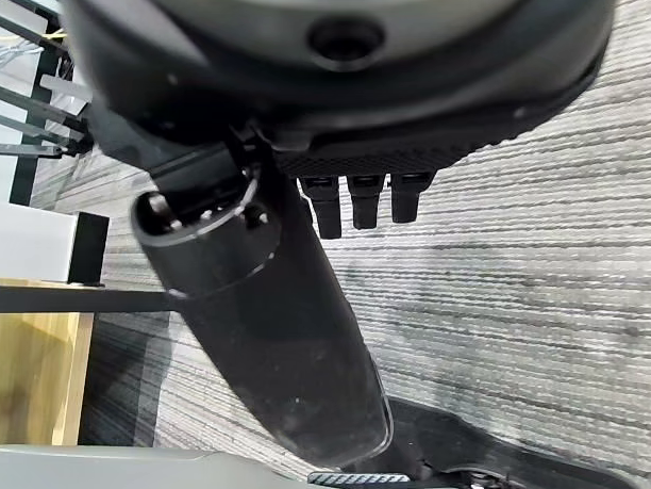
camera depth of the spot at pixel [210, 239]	6.1 centimetres
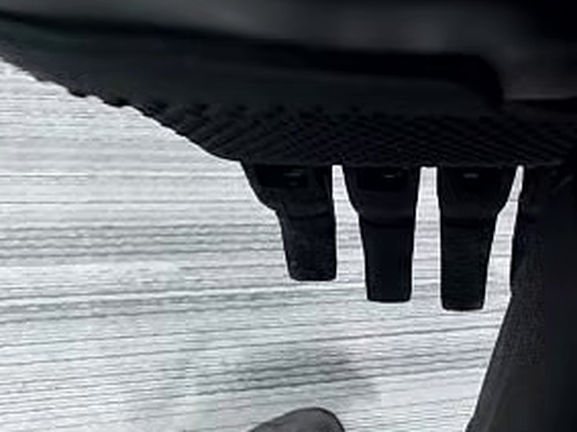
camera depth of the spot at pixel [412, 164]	8.7 centimetres
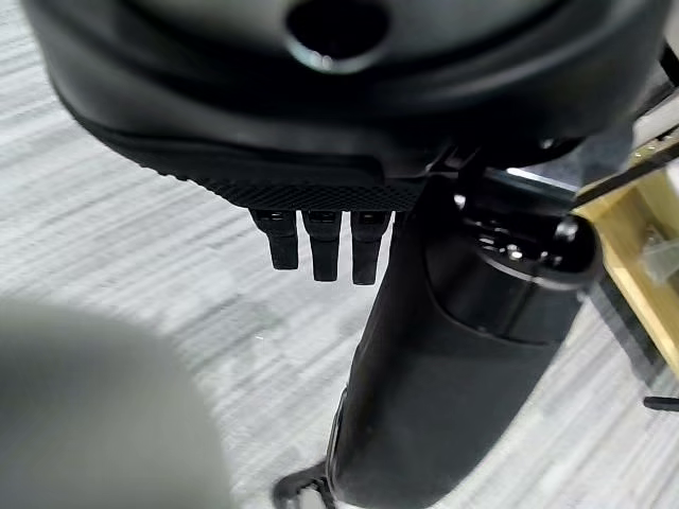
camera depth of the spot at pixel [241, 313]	56.9 centimetres
